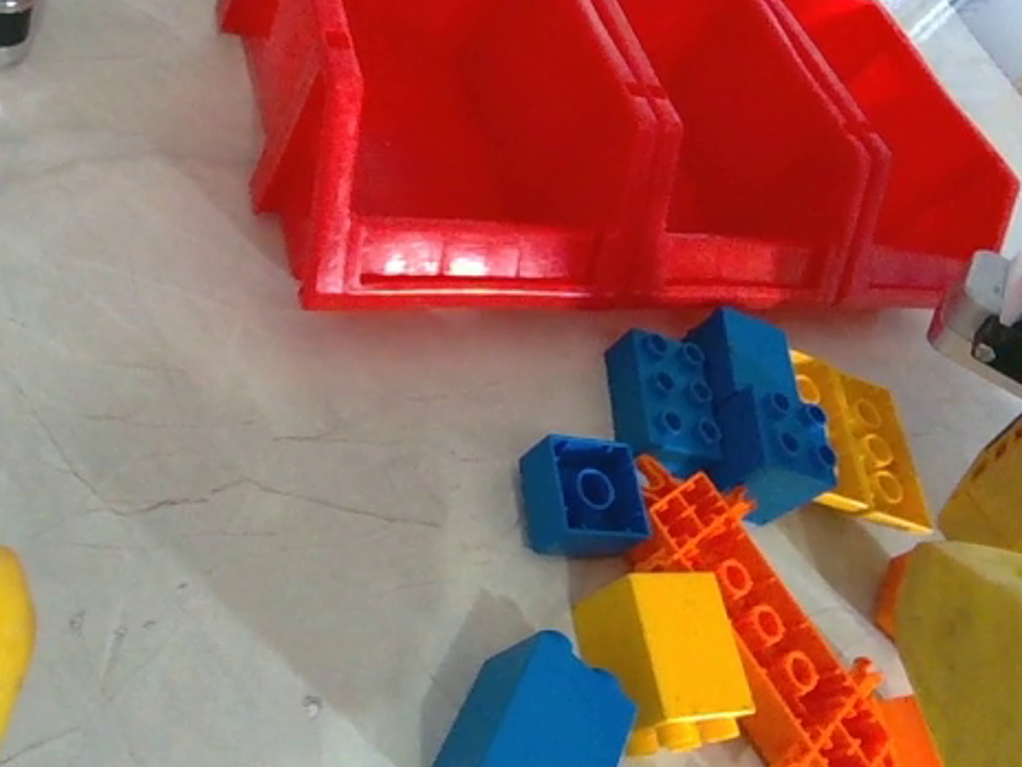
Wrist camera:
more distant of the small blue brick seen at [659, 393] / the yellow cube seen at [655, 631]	the small blue brick
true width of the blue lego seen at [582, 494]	0.037 meters
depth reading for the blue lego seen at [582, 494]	0.264 meters
